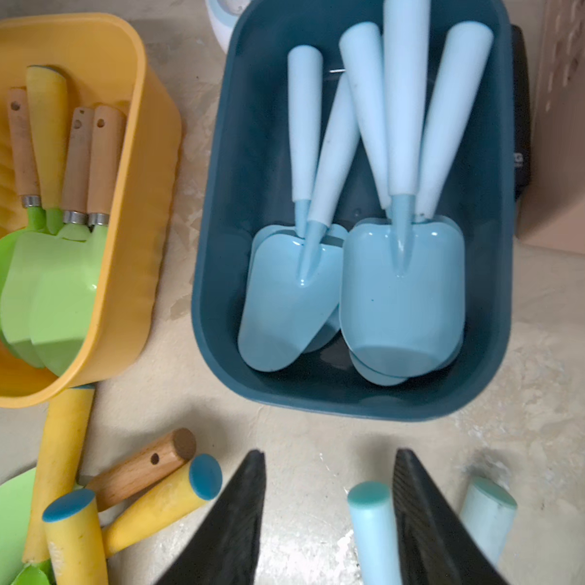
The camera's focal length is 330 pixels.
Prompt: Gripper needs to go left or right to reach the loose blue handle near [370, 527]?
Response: right

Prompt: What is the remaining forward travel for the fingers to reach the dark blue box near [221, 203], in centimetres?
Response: 13.6

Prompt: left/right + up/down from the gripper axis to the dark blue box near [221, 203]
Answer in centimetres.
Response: left by 6.7, up by 4.3

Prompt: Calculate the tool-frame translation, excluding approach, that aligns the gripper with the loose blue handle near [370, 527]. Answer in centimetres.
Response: right by 2.1, down by 9.8

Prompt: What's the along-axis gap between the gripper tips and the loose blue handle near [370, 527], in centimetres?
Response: 4.3

